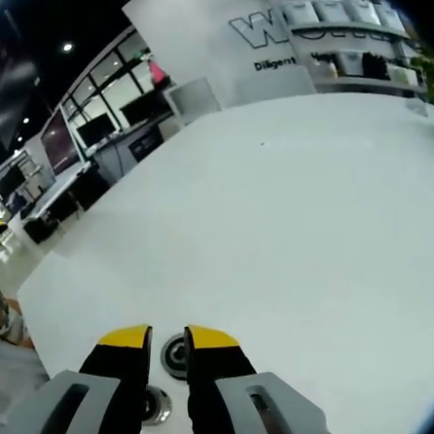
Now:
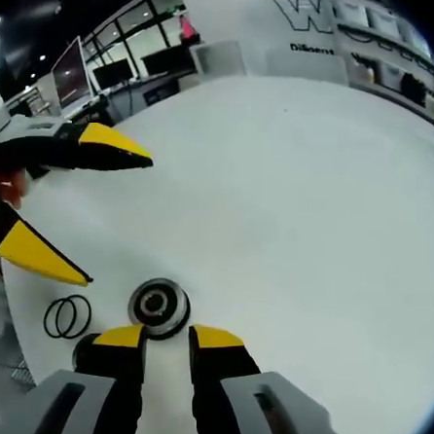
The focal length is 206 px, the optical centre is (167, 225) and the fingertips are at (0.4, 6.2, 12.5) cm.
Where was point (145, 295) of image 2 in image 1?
[173, 347]
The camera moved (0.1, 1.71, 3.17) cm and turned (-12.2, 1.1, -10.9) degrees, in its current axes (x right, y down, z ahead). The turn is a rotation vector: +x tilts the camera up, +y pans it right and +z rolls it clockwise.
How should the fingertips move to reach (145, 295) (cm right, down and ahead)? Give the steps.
In image 1: (173, 347)
Lens distortion: too large to triangulate
Depth ≈ 13.6 cm
Right of the camera ≈ -1.5 cm
Down from the camera ≈ 4.9 cm
Offset = (right, down, depth) - fingertips = (-1.5, 4.9, 13.6) - (0.4, 6.2, 12.5) = (-1.9, -1.3, 1.1) cm
Would closing now pinch that exact spot? maybe
